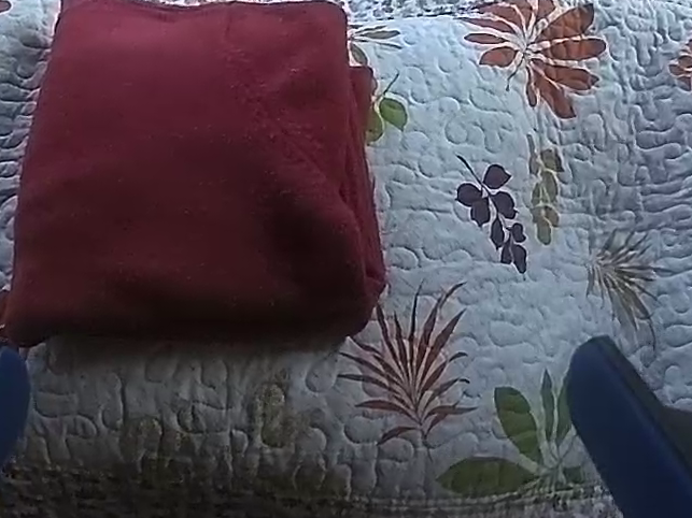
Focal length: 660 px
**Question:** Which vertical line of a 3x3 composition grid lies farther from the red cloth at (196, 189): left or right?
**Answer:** Right

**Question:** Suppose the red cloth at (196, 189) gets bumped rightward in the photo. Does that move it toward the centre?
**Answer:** Yes

